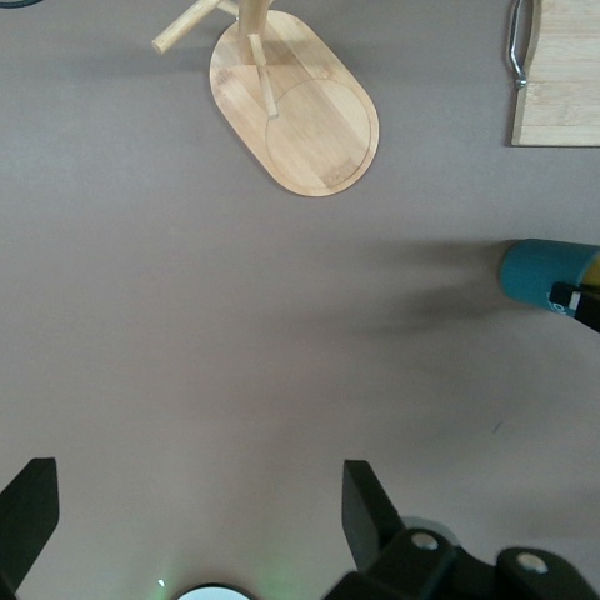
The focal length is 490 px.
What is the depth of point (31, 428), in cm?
64.3
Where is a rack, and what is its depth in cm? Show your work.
Position in the image: (309, 118)
Edge pixels: (233, 130), (325, 45)
Apparent size = sqrt((325 - 233)**2 + (130 - 45)**2) = 125 px
Actual size ~ 13.3 cm
Distance from the camera = focal length * actual size / apparent size = 490 * 13.3 / 125 = 52.1 cm
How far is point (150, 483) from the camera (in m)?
0.66
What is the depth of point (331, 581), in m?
0.70
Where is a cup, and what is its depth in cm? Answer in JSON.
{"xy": [551, 270], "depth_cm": 50.5}
